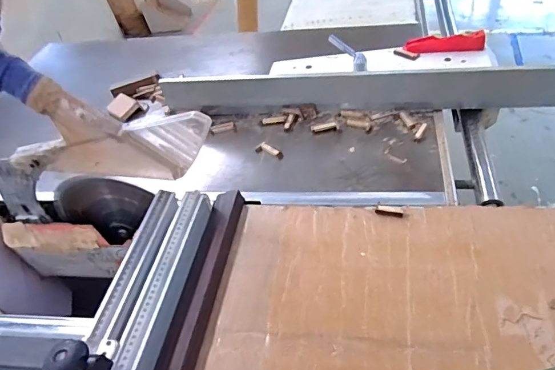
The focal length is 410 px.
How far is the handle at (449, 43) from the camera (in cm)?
97.2
